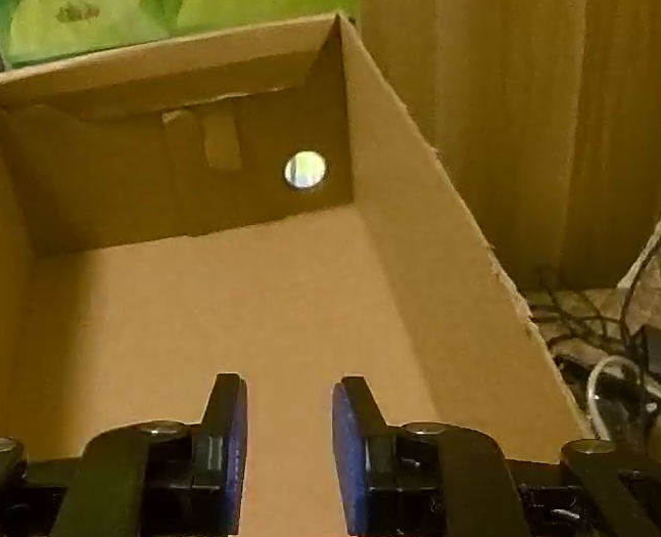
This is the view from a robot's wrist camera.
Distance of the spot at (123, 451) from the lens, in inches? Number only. 3.5
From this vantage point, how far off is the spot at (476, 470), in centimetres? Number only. 8.8
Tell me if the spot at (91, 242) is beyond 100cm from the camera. No.
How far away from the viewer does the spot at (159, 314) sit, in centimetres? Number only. 42.0
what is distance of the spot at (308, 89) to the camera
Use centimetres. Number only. 42.4
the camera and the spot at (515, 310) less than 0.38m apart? Yes.
